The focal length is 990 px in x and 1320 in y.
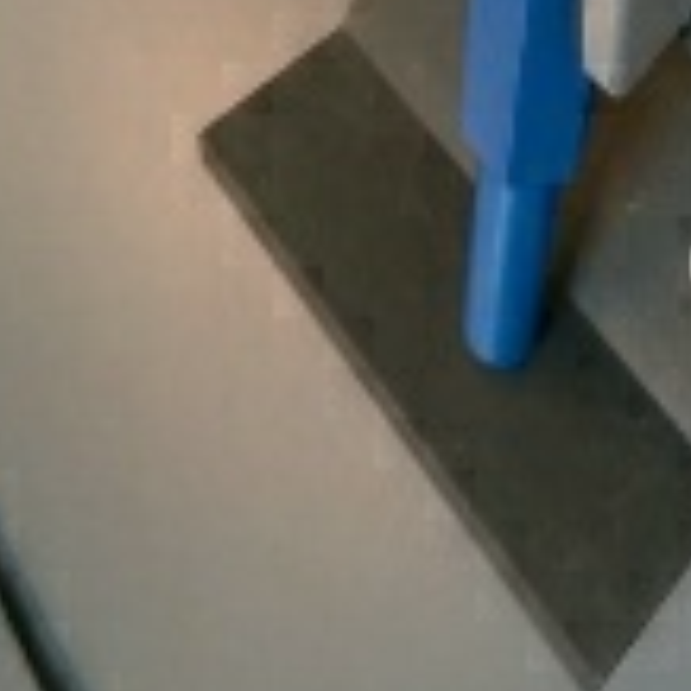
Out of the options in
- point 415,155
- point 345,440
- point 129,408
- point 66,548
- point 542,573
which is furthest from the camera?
point 66,548

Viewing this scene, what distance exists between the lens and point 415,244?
8.17 inches

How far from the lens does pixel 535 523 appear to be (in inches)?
7.21

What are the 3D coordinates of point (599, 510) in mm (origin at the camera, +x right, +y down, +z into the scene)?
(47, 23, 184)

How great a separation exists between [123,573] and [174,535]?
2.3cm

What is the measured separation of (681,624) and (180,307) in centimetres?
14.7

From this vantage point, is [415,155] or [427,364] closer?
[427,364]

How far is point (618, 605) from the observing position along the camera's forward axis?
17.7cm

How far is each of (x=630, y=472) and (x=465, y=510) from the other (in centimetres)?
3.2

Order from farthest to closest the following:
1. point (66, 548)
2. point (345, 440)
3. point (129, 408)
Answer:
point (66, 548), point (129, 408), point (345, 440)

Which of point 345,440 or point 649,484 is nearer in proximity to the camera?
point 649,484

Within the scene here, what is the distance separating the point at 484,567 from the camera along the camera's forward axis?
0.228 m

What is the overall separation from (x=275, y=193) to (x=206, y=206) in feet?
0.208

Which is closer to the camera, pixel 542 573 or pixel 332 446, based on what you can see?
pixel 542 573

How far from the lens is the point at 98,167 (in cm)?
29.7

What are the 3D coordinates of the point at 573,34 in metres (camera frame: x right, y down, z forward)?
(0.034, -0.034, 0.141)

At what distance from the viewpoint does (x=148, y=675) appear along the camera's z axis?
298 millimetres

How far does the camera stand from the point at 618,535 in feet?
0.598

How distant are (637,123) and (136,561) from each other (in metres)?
0.176

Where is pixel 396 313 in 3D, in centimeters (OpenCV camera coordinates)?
(1.1, -0.5, 20.1)

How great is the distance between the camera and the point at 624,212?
19.3 cm

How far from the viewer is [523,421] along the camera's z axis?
0.191 meters
